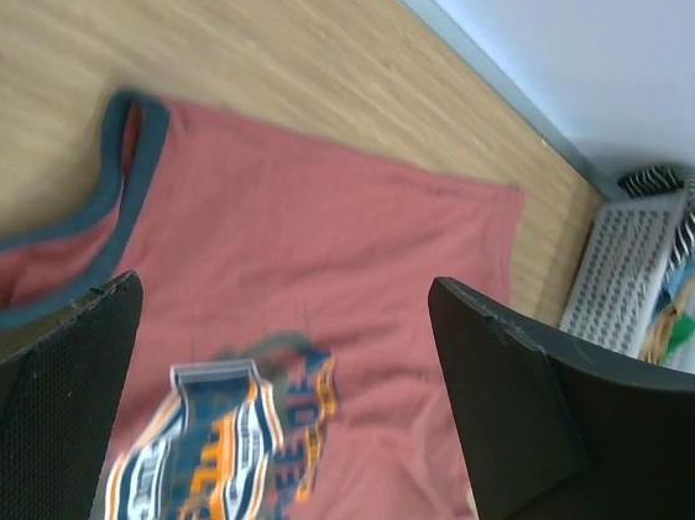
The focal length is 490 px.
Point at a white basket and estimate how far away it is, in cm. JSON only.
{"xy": [613, 297], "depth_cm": 58.0}
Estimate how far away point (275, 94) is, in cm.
34.1
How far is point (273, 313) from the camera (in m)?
0.364
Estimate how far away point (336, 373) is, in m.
0.411
